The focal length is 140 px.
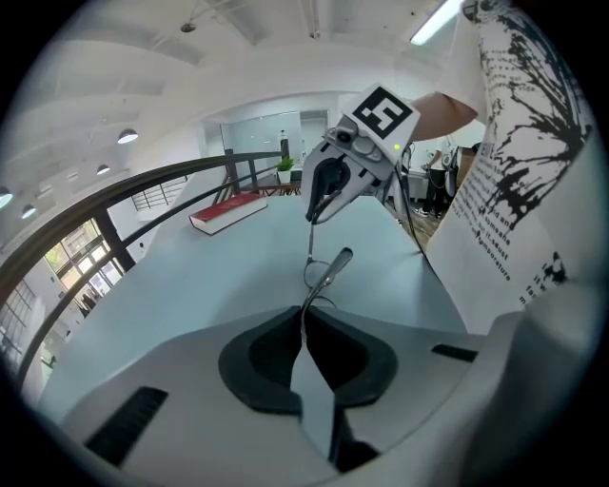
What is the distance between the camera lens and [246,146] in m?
4.491

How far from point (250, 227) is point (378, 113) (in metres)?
0.434

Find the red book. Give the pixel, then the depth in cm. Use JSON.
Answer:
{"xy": [227, 210], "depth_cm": 47.4}

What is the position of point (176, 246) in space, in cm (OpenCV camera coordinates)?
(-42.4, 2.6, 38.4)

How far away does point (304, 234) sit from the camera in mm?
395

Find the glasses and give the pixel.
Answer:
(328, 271)

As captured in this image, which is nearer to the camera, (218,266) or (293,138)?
(218,266)

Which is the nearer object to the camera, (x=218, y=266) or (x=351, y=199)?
(x=351, y=199)

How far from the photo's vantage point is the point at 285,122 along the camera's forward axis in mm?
4110

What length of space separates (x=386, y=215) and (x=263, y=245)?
432mm

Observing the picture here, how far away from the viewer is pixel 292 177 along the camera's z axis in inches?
49.18

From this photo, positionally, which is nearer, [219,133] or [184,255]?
[184,255]

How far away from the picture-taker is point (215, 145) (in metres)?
3.881

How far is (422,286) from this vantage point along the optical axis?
214 millimetres

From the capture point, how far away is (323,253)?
0.321m

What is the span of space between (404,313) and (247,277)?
0.934ft

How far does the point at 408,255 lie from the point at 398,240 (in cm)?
6.5

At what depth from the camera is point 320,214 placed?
0.647ft

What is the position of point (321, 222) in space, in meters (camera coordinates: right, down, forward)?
(0.024, -0.024, 0.200)
